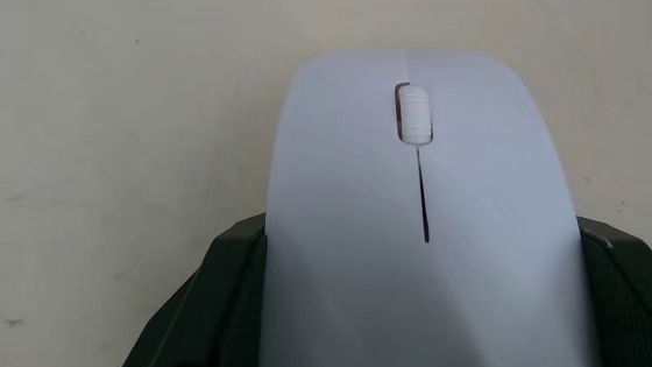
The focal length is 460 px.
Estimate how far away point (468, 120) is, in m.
0.09
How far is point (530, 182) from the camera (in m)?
0.09
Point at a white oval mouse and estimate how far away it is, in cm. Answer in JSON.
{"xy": [427, 324], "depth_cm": 7.3}
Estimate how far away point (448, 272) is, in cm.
7.6
